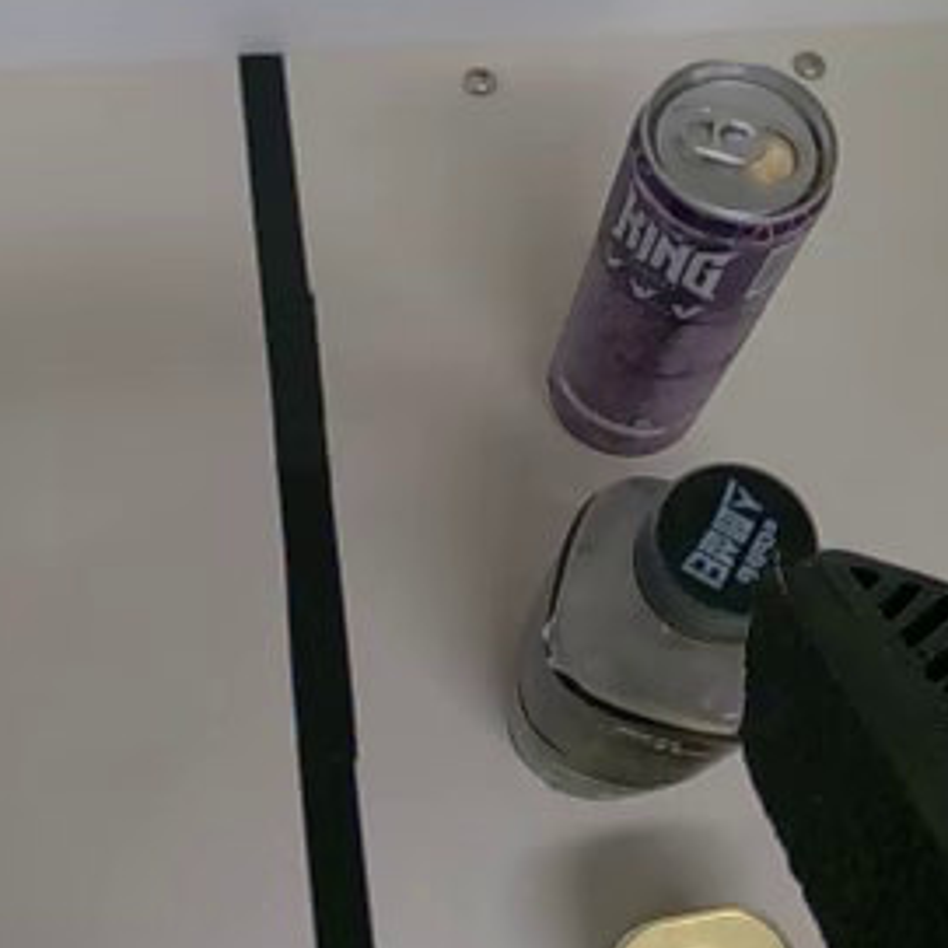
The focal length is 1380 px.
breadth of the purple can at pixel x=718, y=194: 5cm
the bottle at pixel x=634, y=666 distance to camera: 34cm
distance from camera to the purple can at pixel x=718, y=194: 37cm
